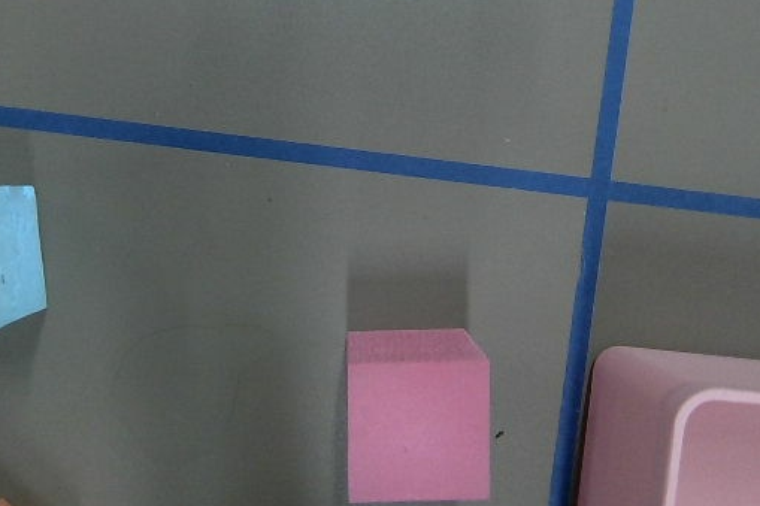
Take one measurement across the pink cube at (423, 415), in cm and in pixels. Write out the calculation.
Physical size ≈ 5.8 cm
Edges: (348, 415), (488, 415)
Size in pixels = 488 - 348 = 140 px
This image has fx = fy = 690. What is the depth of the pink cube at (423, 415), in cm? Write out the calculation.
Distance = focal length * physical size / size in pixels = 690 * 5.8 / 140 = 28.6 cm
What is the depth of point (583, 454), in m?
0.343
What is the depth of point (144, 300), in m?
0.347
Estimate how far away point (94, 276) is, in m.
0.346
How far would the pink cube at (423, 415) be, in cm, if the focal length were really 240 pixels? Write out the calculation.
Distance = focal length * physical size / size in pixels = 240 * 5.8 / 140 = 9.9 cm
